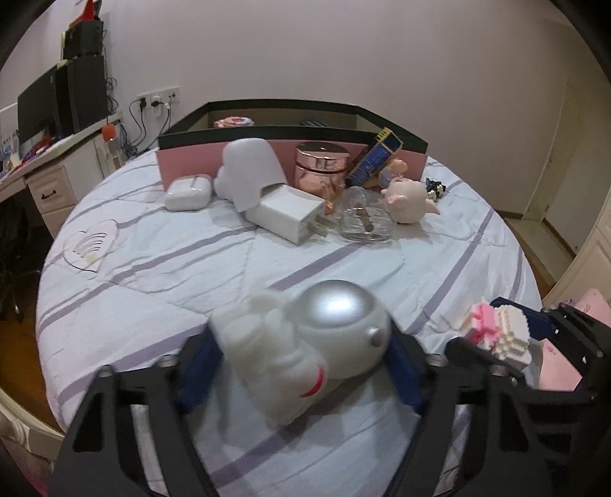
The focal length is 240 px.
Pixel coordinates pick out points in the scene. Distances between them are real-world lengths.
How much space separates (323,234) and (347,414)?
117 mm

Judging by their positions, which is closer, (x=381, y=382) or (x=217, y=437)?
(x=217, y=437)

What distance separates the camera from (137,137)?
0.95m

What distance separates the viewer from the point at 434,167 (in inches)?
12.63

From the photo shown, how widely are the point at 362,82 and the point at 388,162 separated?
1.15 meters

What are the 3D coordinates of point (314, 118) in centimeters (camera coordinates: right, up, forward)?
(2.8, 24.2, 38.2)

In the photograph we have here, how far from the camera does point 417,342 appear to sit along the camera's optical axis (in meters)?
0.08

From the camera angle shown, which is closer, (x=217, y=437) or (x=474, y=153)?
(x=217, y=437)

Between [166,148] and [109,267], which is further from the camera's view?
[166,148]

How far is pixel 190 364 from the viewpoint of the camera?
0.07 m

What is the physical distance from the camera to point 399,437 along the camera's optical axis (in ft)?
0.23

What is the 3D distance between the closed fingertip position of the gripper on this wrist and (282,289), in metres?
0.02

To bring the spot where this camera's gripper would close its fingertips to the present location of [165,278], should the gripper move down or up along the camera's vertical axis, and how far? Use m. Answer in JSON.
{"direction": "up", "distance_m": 0.018}

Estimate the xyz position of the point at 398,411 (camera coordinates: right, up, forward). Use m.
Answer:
(0.044, -0.072, 0.081)

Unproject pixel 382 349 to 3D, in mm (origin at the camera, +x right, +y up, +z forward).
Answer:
(33, -39, 84)

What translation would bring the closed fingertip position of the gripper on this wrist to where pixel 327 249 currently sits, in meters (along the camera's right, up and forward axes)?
(0.019, 0.036, 0.029)

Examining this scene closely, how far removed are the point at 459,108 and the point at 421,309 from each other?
1.70 m

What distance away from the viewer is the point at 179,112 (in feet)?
3.08

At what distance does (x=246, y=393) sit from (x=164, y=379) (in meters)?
0.04

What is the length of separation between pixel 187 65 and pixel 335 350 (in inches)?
51.12

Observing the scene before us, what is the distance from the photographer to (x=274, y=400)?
0.232 ft

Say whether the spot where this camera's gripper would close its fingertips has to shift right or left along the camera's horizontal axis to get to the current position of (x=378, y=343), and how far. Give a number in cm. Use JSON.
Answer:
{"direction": "right", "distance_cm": 3.0}

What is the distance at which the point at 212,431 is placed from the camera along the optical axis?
0.07 meters

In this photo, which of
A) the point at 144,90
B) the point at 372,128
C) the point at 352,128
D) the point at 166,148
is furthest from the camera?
the point at 144,90

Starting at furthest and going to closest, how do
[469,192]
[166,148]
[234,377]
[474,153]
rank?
1. [474,153]
2. [469,192]
3. [166,148]
4. [234,377]

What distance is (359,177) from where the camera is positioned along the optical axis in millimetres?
213

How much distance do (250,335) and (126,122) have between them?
1411 millimetres
